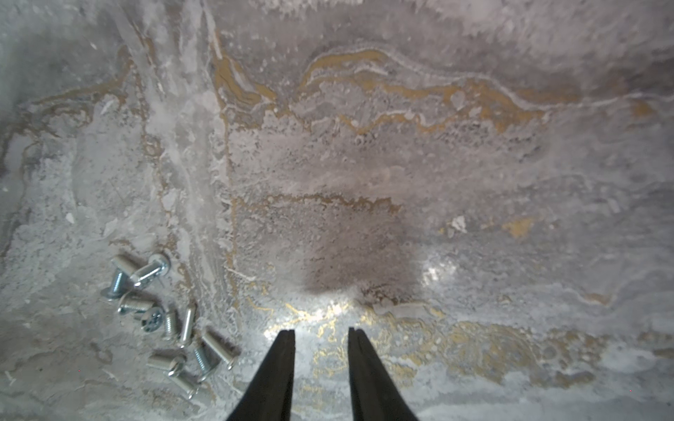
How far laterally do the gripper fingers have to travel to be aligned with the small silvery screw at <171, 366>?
0.092 m left
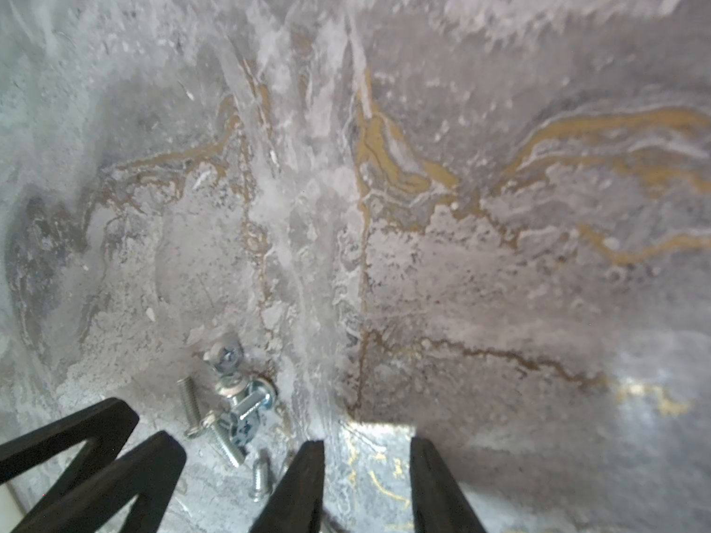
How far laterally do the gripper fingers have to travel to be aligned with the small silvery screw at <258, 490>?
0.045 m left
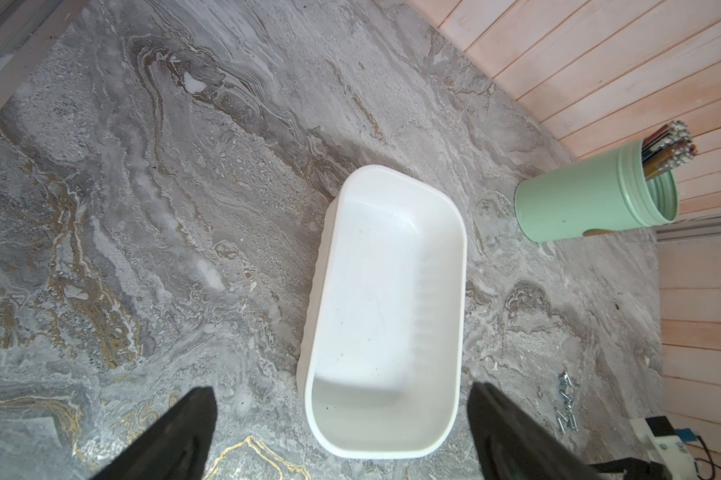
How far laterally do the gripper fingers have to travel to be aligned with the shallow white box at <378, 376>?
0.040 m right
